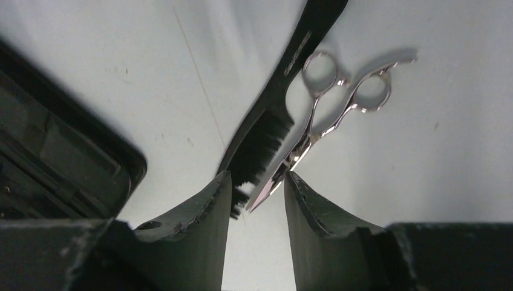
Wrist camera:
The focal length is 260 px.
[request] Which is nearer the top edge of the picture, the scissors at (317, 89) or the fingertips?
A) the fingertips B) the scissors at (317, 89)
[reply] B
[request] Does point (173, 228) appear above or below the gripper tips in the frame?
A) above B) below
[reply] B
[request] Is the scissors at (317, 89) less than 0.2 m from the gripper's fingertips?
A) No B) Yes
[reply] B
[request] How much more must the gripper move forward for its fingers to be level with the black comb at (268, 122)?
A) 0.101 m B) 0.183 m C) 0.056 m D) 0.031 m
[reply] C
